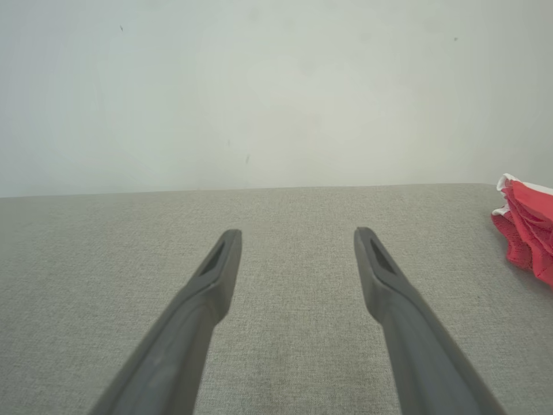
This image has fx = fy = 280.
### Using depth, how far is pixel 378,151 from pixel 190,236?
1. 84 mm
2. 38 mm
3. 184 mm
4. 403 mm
4.

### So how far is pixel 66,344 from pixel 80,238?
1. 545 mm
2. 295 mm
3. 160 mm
3.

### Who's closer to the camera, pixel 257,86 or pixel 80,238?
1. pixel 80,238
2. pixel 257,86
1.

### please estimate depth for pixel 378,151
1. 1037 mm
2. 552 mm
2.

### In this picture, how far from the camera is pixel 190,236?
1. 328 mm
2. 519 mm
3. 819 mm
1.

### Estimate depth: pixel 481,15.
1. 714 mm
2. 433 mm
2.

